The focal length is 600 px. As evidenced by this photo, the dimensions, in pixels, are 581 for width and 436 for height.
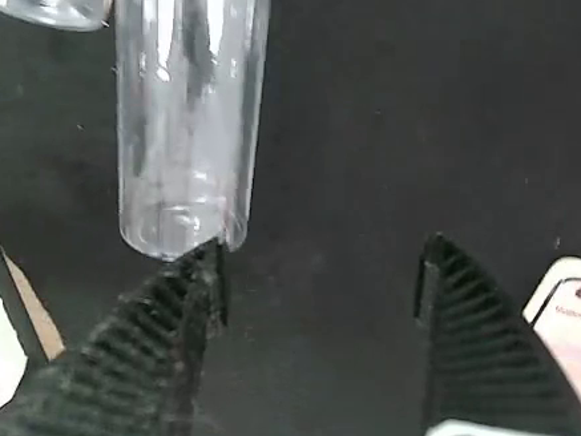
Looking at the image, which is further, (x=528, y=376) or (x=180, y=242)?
(x=180, y=242)

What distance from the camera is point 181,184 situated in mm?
177

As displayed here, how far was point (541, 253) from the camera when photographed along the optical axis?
0.232 meters

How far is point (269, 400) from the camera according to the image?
0.268 meters

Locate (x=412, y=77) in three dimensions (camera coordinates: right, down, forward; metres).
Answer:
(0.040, -0.046, 0.198)

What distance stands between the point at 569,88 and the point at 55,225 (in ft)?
0.608

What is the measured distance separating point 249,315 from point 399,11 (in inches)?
5.08

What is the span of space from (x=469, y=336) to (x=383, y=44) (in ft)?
0.383

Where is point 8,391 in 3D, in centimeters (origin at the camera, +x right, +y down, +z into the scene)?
(-11.0, 6.8, 24.0)

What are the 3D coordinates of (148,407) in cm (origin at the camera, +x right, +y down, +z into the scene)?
(-2.1, 2.8, 9.2)

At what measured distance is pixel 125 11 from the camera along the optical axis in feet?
0.529

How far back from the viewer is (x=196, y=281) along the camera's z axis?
0.394 ft

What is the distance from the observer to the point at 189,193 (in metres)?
0.178

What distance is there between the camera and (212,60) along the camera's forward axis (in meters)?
0.160

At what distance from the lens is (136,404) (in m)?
0.092

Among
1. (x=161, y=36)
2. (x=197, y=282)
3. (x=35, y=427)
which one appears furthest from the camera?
(x=161, y=36)

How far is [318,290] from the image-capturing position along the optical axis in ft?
0.782

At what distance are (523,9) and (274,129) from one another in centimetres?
8.8

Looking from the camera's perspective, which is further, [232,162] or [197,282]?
[232,162]

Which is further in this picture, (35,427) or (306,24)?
(306,24)

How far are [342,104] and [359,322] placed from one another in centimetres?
9.3

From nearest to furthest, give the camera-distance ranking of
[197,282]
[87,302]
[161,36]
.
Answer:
1. [197,282]
2. [161,36]
3. [87,302]

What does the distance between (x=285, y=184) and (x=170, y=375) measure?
0.405 ft
